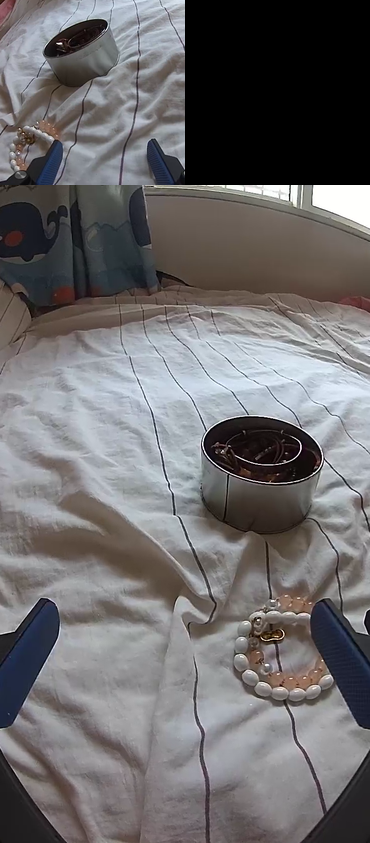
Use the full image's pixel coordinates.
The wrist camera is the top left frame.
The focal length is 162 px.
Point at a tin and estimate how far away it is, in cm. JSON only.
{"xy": [81, 53], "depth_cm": 16.6}
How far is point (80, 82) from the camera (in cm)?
19.2
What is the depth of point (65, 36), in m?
0.229
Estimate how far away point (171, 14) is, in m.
0.221
